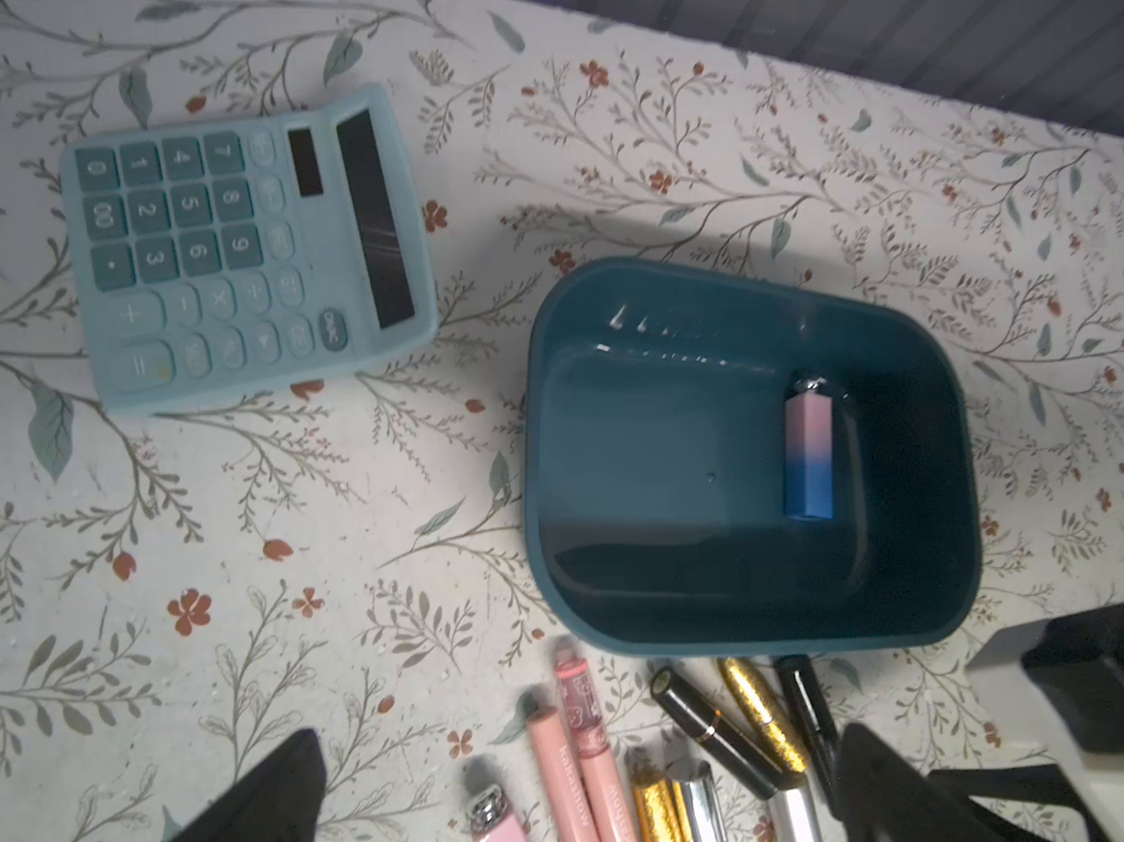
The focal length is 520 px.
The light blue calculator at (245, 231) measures 15 centimeters across.
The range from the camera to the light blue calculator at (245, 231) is 23 centimeters.
